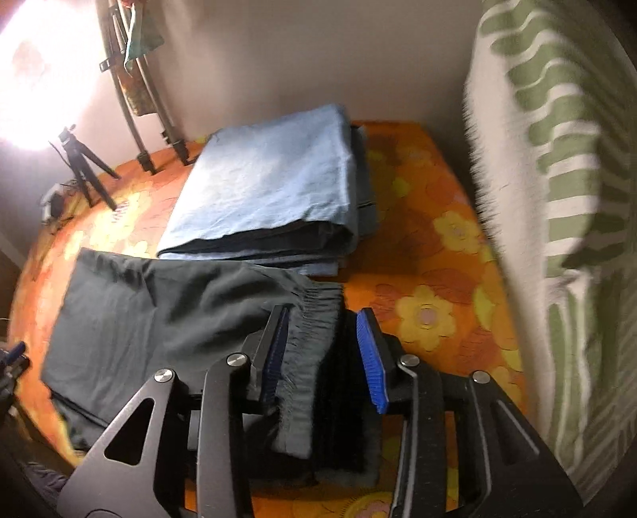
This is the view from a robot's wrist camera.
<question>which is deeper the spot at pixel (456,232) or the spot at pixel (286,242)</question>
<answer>The spot at pixel (456,232).</answer>
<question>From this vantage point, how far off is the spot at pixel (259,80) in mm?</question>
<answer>Roughly 339 millimetres.</answer>
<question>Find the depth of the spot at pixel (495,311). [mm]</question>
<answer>Roughly 219 millimetres.</answer>
